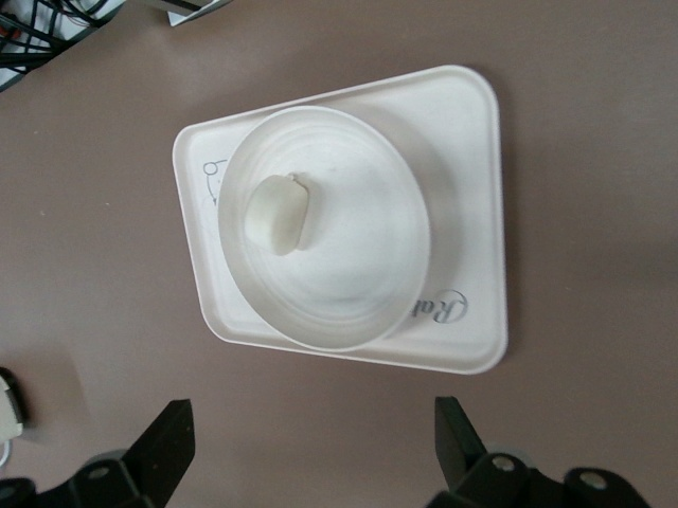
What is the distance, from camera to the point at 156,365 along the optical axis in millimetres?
534

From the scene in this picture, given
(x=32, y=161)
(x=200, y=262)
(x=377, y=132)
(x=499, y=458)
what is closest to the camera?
(x=499, y=458)

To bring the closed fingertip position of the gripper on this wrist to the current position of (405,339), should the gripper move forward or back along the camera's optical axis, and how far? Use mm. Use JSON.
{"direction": "forward", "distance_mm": 177}

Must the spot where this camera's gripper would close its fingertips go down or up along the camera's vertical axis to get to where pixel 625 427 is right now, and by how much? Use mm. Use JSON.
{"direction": "down", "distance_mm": 57}

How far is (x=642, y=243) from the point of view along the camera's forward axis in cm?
24.8

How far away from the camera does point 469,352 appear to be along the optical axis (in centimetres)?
31.6

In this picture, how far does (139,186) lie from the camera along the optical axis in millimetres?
462

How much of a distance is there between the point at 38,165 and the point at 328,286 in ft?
1.545

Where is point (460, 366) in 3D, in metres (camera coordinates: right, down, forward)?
(0.093, 0.087, 0.321)

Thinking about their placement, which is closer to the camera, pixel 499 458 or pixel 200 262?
pixel 499 458

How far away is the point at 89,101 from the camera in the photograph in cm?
46.9

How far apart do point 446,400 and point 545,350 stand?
0.186m

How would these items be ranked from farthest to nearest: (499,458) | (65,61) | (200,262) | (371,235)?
(65,61) → (200,262) → (371,235) → (499,458)

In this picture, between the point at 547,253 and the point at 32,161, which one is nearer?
the point at 547,253

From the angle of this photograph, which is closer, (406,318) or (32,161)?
(406,318)

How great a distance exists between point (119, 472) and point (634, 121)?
0.295 metres

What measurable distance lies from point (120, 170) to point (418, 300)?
1.230 ft

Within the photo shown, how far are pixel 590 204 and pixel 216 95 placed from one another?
32.1 cm

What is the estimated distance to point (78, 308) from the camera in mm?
595

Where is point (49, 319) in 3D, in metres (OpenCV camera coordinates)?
(-0.471, 0.102, 0.654)

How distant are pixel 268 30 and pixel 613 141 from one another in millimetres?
269

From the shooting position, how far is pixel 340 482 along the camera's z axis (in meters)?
0.421

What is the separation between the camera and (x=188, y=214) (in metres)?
0.424

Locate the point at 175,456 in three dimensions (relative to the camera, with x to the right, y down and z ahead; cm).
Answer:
(-5.4, 6.5, 13.2)

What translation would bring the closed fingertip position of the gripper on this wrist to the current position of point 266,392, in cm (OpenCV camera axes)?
(-7.1, 8.9, 28.0)

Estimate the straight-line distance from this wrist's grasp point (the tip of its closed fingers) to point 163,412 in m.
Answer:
0.056

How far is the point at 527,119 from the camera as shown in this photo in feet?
0.861
